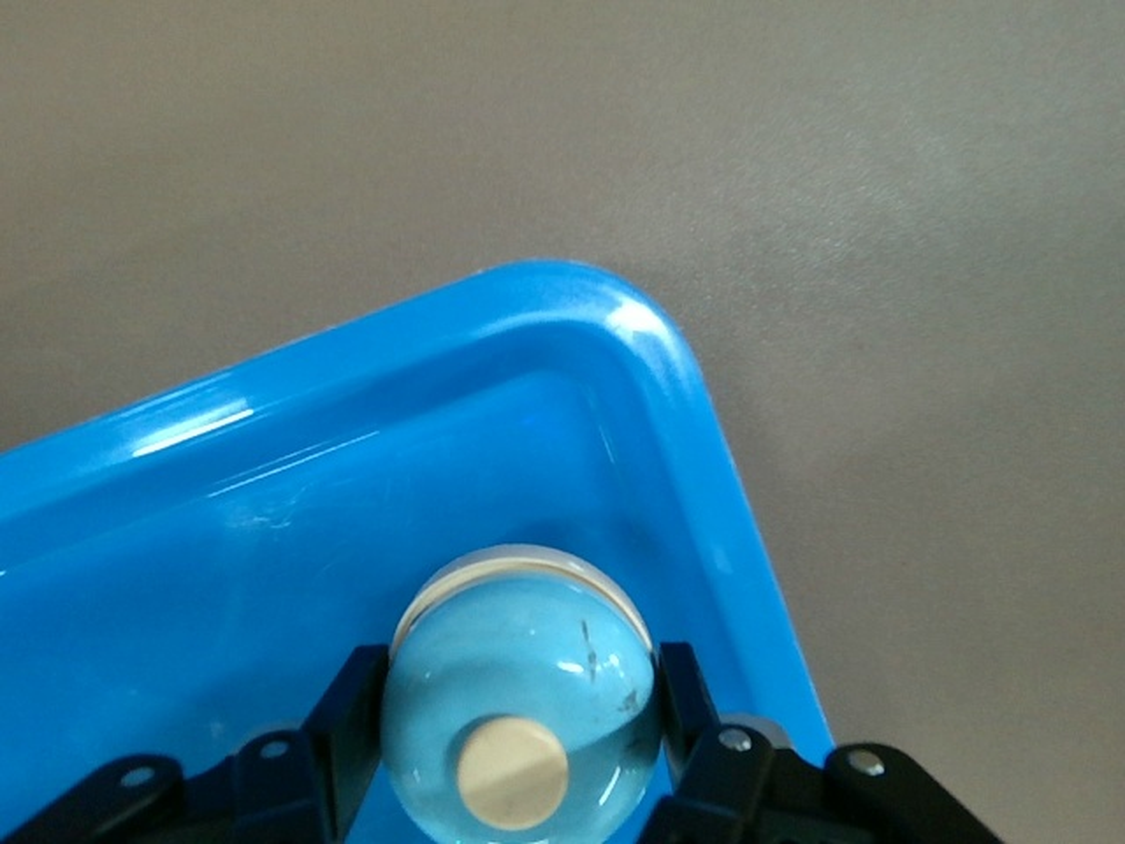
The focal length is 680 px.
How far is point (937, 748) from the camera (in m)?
0.192
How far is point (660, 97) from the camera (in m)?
0.182
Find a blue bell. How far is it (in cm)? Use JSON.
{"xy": [524, 693], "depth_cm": 12.2}
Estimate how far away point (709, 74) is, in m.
0.182
